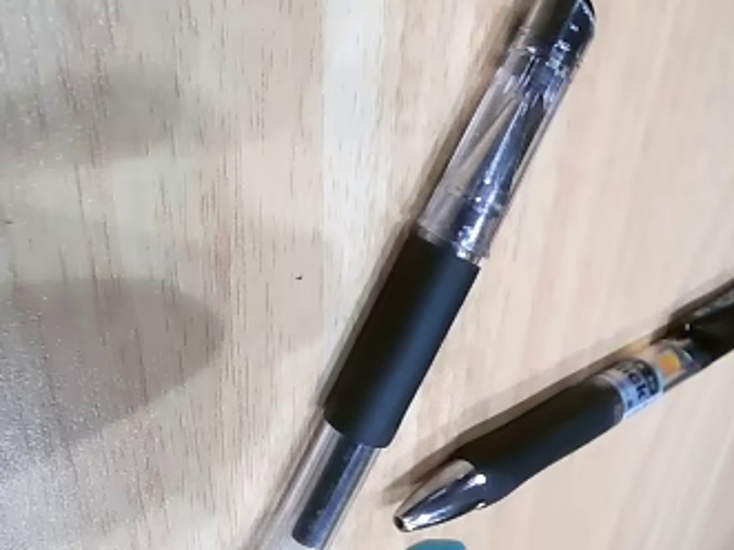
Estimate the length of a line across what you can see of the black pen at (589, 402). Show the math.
Physical size: about 1.5 cm
Endpoints: (576, 380), (606, 429)
Apparent size = sqrt((606 - 576)^2 + (429 - 380)^2) = 57 px
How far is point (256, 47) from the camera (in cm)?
10.2
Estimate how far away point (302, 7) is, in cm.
10.4
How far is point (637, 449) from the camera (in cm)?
24.8
